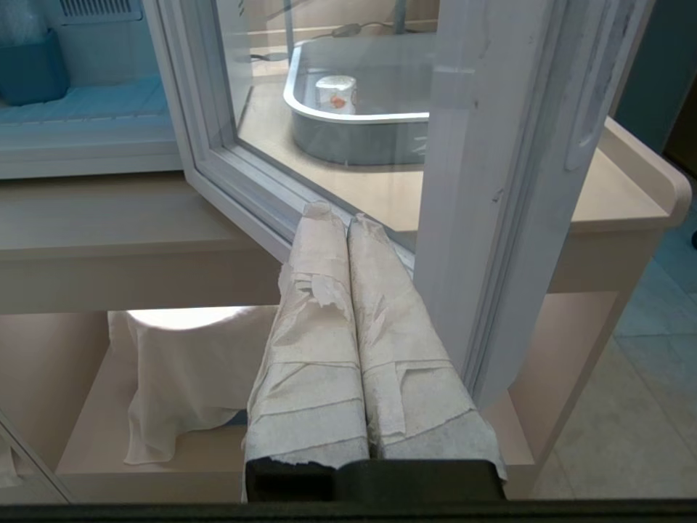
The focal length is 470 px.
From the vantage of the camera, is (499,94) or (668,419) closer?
(499,94)

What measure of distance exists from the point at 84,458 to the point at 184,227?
0.58 metres

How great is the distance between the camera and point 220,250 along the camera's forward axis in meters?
0.46

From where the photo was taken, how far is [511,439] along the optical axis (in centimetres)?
82.8

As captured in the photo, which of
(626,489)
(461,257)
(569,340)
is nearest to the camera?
(461,257)

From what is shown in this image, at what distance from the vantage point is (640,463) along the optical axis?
4.041 ft

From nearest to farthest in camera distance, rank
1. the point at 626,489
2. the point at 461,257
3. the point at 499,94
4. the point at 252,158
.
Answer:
the point at 499,94 < the point at 461,257 < the point at 252,158 < the point at 626,489

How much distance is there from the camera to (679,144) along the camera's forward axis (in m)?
2.22

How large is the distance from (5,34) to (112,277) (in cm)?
35.8

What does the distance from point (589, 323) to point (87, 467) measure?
81.8 cm

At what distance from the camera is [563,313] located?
687 millimetres

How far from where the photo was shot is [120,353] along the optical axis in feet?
2.68

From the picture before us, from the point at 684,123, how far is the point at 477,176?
2477 mm

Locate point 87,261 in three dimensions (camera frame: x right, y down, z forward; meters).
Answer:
(-0.267, 0.000, 0.462)

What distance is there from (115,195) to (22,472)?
1.913 feet

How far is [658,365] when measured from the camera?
4.700 feet

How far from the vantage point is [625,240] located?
0.50m

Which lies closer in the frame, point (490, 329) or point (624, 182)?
point (490, 329)

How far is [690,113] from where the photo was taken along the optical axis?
2.13 metres

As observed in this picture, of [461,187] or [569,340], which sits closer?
[461,187]

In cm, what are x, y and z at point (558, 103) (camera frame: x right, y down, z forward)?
(7.2, -5.5, 17.1)

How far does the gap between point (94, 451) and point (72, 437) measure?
0.06 m

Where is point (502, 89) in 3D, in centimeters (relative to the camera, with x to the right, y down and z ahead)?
(5.3, -6.0, 17.1)
